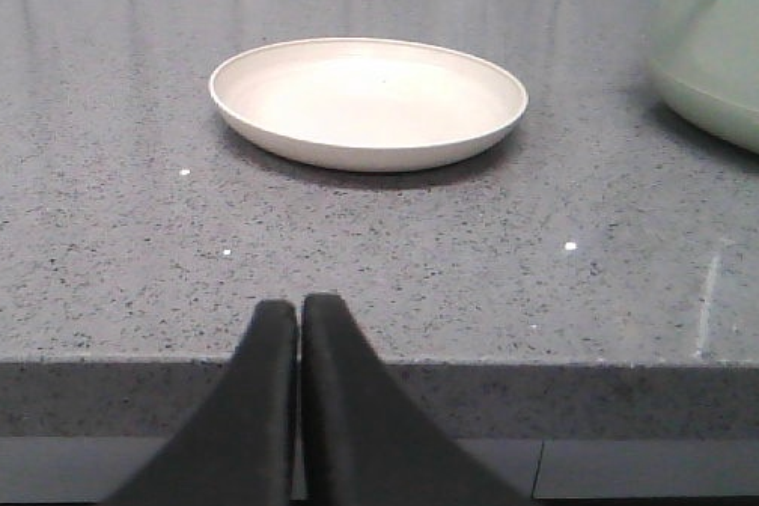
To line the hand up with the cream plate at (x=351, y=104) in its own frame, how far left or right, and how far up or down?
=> right: 43 millimeters, down: 75 millimeters
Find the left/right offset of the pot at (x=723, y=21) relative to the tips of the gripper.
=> right: 239 millimeters
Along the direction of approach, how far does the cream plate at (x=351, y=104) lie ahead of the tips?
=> about 371 millimeters
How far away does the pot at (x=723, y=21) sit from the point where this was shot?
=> about 412 millimeters
